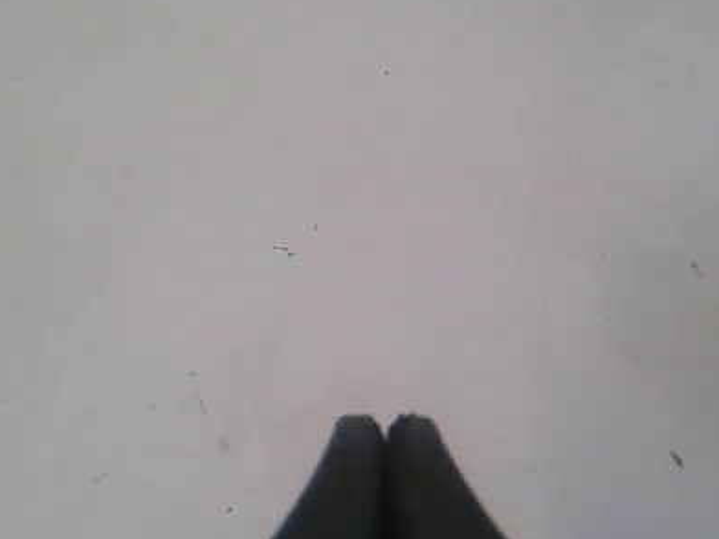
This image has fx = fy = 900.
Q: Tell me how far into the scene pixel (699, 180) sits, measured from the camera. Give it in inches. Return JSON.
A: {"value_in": 13.6}
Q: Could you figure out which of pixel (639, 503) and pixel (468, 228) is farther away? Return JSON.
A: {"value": "pixel (468, 228)"}
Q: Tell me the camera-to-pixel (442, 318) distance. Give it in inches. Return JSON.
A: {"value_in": 12.0}
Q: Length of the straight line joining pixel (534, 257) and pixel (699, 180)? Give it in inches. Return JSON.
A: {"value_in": 3.1}
